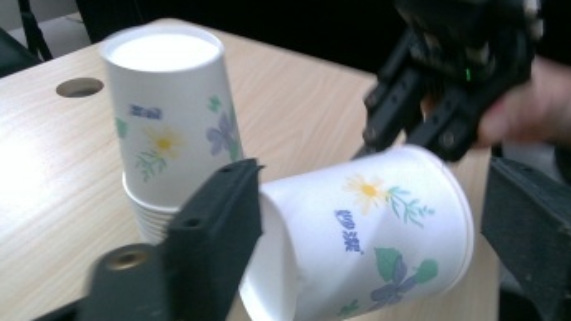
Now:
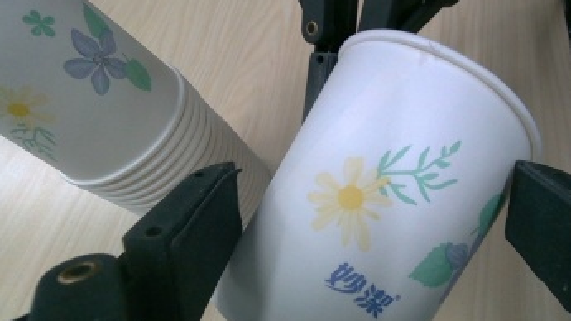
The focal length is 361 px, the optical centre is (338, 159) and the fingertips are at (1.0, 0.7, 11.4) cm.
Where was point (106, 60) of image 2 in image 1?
[226, 135]
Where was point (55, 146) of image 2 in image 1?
[159, 173]
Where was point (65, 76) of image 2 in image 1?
[203, 136]
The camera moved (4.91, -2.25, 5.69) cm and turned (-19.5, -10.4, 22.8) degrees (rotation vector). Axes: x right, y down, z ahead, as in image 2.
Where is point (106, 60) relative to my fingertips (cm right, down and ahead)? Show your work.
Same point in image 1: (226, 135)
Lens distortion: small
Corrected for the turn = (226, 135) rotated by (19.5, 10.4, -22.8) degrees = (264, 46)
Disparity in x = 264 − 106 = 158 px
Pixels from centre = 264 − 338 = -74 px
Depth = (focal length × move right − pixels from centre × move ahead) ÷ disparity = (361 × 4.91 − (-74) × 5.69) ÷ 158 = (1772.51 − (-421.06)) ÷ 158 = 2193.57 ÷ 158 = 13.9 cm
Right of the camera = (x − centre x) × depth ÷ focal length = (106 − 338) × 13.9 ÷ 361 = -8.9 cm
Down from the camera = (y − centre y) × depth ÷ focal length = (60 − 159) × 13.9 ÷ 361 = -3.8 cm
From the fingertips = (right, down, depth) − fingertips = (-8.9, -3.8, 13.9) − (1.0, 0.7, 11.4) = (-9.9, -4.5, 2.5) cm
Between the fingers? no
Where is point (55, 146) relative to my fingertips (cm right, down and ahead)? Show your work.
Same point in image 1: (159, 173)
Lens distortion: small
Corrected for the turn = (159, 173) rotated by (19.5, 10.4, -22.8) degrees = (226, 107)
Disparity in x = 226 − 55 = 171 px
Pixels from centre = 226 − 338 = -112 px
Depth = (focal length × move right − pixels from centre × move ahead) ÷ disparity = (361 × 4.91 − (-112) × 5.69) ÷ 171 = (1772.51 − (-637.28)) ÷ 171 = 2409.79 ÷ 171 = 14.1 cm
Right of the camera = (x − centre x) × depth ÷ focal length = (55 − 338) × 14.1 ÷ 361 = -11.1 cm
Down from the camera = (y − centre y) × depth ÷ focal length = (146 − 159) × 14.1 ÷ 361 = -0.5 cm
From the fingertips = (right, down, depth) − fingertips = (-11.1, -0.5, 14.1) − (1.0, 0.7, 11.4) = (-12.1, -1.2, 2.7) cm
Between the fingers? no
